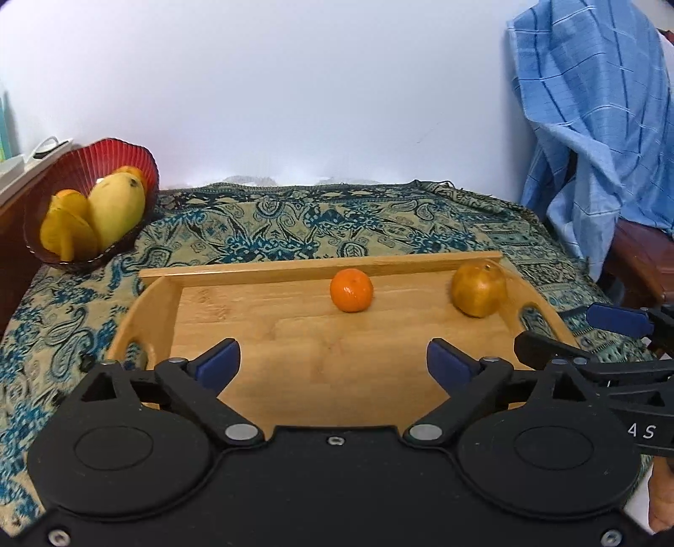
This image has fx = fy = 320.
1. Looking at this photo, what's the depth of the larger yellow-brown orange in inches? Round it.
10
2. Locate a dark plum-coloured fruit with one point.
Dark plum-coloured fruit not found
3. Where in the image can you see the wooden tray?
(295, 349)
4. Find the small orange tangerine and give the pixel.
(351, 290)
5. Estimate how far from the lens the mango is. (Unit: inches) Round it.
12
